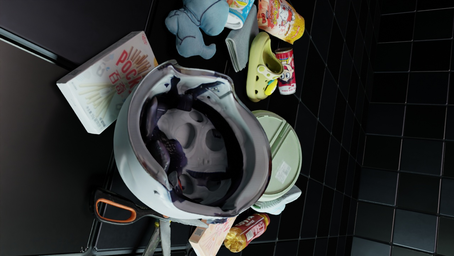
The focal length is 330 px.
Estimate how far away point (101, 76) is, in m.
0.465
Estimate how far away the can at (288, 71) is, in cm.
98.2
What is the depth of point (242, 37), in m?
0.748
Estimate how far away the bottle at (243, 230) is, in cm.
85.2
